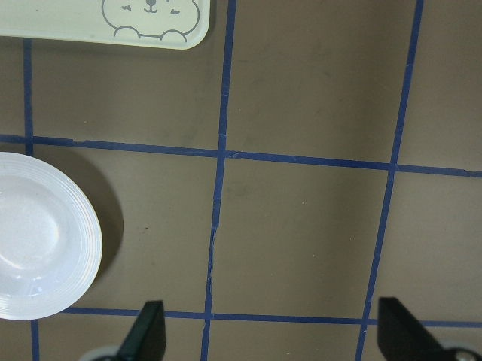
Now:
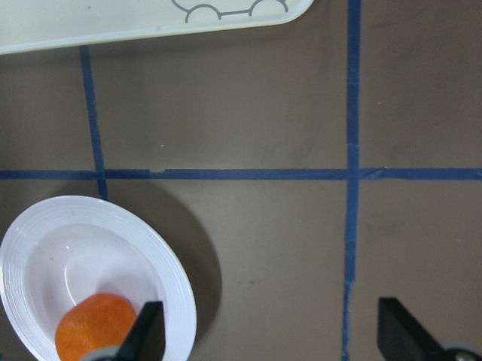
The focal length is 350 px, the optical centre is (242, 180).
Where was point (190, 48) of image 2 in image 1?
[114, 54]
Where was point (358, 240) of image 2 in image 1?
[222, 198]
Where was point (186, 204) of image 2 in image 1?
[100, 168]
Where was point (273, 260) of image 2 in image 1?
[164, 212]
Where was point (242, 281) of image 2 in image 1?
[140, 227]
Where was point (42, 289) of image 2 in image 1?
out of view
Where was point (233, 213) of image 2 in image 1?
[136, 176]
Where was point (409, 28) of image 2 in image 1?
[258, 66]
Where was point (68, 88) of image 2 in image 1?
[9, 68]
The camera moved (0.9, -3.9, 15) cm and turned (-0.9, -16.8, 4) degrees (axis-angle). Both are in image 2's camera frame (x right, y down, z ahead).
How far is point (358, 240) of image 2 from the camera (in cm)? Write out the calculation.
In image 1: (222, 198)
Lens distortion: small
With the camera's turn undone = (222, 198) rotated by (0.9, 16.8, -4) degrees = (327, 191)
Shift in y = 191 - 240 = -49 px
Pixels from centre = 191 - 180 = 11 px
Depth = (focal length * move down - pixels from centre * move ahead) / shift = (350 * (-3.9) - 11 * 15) / (-49) = (-1365 - 165) / (-49) = -1530 / (-49) = 31.2 cm
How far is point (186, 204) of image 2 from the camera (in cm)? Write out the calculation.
In image 1: (100, 168)
Lens distortion: small
With the camera's turn undone = (100, 168) rotated by (0.9, 16.8, -4) degrees = (209, 169)
Shift in y = 169 - 204 = -35 px
Pixels from centre = 169 - 180 = -11 px
Depth = (focal length * move down - pixels from centre * move ahead) / shift = (350 * (-3.9) - (-11) * 15) / (-35) = (-1365 - (-165)) / (-35) = -1200 / (-35) = 34.3 cm
